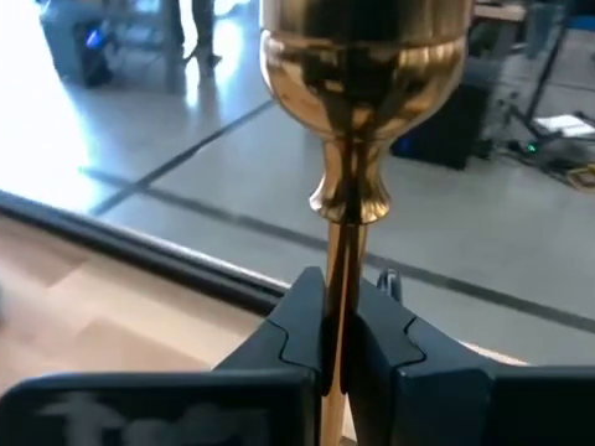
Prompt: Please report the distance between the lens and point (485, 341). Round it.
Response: 1.4 meters

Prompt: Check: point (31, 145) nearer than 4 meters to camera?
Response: yes

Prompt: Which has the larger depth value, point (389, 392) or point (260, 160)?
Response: point (260, 160)

